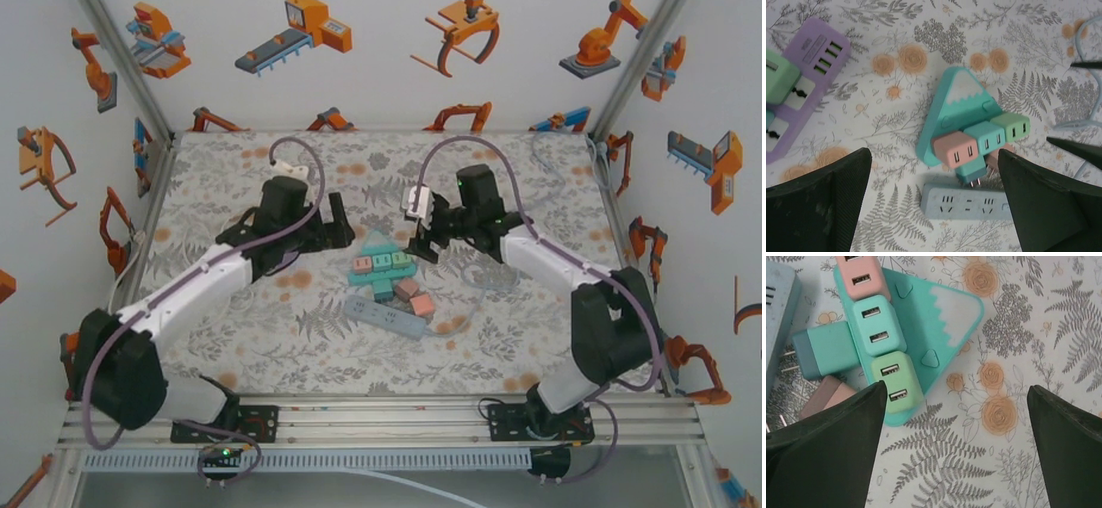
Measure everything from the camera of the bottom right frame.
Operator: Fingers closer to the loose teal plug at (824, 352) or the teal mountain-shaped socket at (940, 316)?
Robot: teal mountain-shaped socket
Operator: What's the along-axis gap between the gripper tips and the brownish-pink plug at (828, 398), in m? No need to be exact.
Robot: 0.03
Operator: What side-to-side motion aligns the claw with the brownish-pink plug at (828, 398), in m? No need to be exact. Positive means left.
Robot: 0.10
